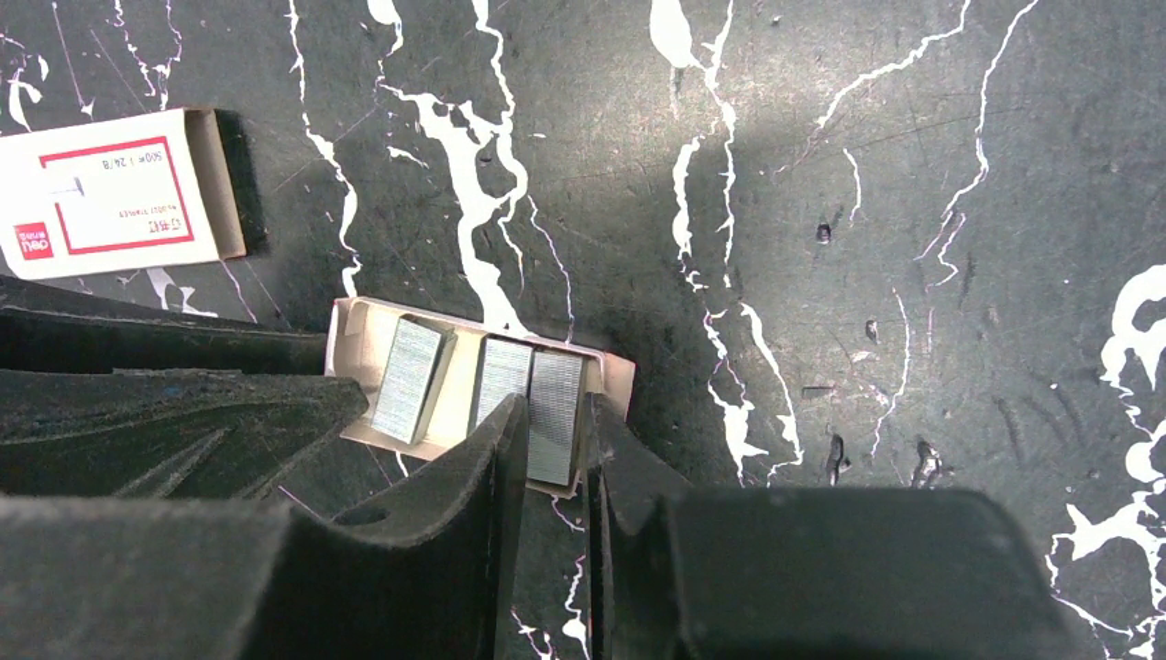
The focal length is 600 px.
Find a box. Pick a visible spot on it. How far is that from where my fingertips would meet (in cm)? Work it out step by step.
Where the fingertips would meet: pixel (552, 406), depth ≈ 14.9 cm
Box: pixel (114, 186), depth ≈ 15.6 cm
Forward = object depth − fingertip depth = 15.6 − 14.9 = 0.7 cm
Right of the fingertips ≈ -11.7 cm
Down from the fingertips ≈ -5.7 cm
Total distance = √(forward² + right² + down²) = √(0.7² + (-11.7)² + (-5.7)²) = 13.0 cm
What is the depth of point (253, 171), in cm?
16.0
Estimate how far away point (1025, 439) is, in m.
0.14
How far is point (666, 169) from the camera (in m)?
0.14
